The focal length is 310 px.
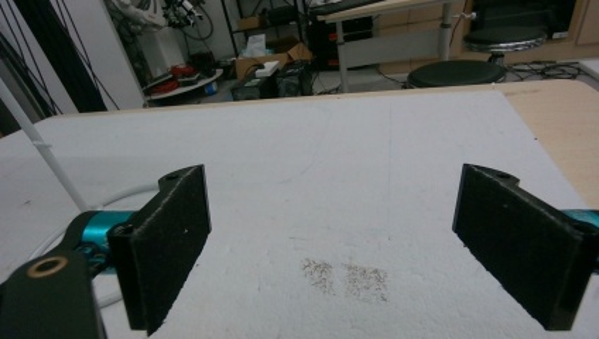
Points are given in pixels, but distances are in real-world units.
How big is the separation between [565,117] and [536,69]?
8.043ft

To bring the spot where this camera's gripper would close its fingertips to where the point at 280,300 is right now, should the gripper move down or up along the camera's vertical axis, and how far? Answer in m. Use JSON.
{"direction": "down", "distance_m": 0.069}

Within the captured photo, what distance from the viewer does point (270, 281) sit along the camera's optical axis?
187mm

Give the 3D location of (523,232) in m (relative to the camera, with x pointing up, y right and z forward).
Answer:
(-0.015, 0.054, 0.073)

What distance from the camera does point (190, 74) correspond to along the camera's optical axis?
2.81 meters

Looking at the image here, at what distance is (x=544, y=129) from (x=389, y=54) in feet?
5.29

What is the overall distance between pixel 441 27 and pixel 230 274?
1.85 m

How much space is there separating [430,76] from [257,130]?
2.987 ft

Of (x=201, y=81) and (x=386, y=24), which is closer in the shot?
(x=386, y=24)

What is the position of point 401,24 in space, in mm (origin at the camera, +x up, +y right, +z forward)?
(1121, 798, 2373)

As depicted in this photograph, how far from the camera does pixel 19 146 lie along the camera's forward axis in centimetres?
49.4

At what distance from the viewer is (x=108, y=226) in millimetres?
71

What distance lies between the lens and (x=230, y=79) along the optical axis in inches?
122.38

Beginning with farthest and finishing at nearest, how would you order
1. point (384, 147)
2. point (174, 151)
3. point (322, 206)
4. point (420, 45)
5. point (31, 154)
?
point (420, 45) → point (31, 154) → point (174, 151) → point (384, 147) → point (322, 206)

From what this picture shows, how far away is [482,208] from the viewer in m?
0.09

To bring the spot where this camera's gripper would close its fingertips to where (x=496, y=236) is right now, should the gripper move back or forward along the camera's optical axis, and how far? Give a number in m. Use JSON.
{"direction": "back", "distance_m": 0.030}

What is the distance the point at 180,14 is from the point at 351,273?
303.3 centimetres

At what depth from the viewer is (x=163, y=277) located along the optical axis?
7.3 cm

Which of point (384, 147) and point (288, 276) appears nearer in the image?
point (288, 276)

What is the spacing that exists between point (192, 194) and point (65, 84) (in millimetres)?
1542

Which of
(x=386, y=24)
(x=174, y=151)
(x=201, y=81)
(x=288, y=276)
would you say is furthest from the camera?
(x=201, y=81)

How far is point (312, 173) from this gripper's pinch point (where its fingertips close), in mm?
168

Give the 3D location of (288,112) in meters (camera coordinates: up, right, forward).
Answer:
(0.077, -0.014, 0.416)

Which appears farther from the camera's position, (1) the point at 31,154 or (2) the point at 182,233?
(1) the point at 31,154

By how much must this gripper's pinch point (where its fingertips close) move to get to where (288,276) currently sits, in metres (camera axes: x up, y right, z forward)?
(-0.059, -0.015, 0.076)

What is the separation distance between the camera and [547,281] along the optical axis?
2.65 inches

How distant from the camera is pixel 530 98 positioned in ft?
1.22
